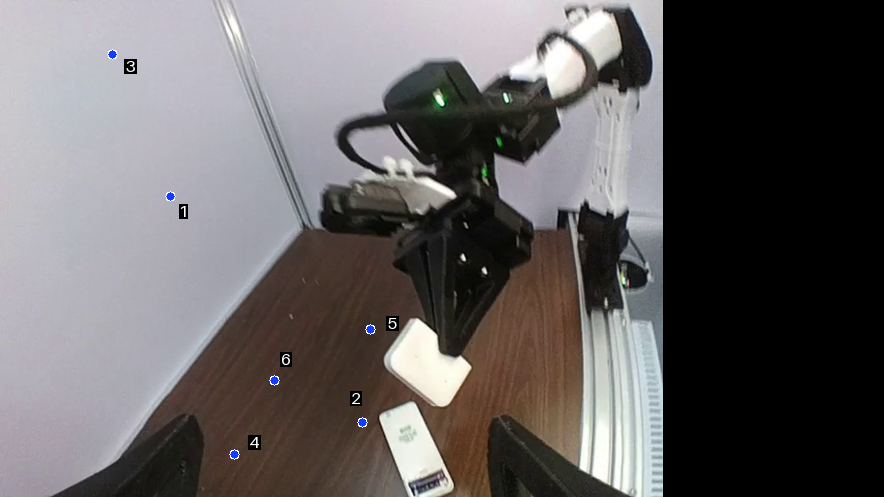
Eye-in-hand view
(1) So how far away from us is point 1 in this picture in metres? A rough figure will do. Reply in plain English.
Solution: From the lens, point 1 is about 0.67 m away.
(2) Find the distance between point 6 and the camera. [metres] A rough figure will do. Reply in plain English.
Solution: From where the picture was taken, point 6 is about 0.57 m away.
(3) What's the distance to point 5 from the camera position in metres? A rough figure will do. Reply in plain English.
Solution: The distance from the camera to point 5 is 0.60 m.
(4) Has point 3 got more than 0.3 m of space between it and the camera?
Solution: Yes.
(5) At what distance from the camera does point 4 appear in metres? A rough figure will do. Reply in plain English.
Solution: The range from the camera to point 4 is 0.46 m.
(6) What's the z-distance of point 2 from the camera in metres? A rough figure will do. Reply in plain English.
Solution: The range from the camera to point 2 is 0.46 m.
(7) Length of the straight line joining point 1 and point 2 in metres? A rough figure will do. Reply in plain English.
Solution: Point 2 lies at a distance from point 1 of about 0.58 m.
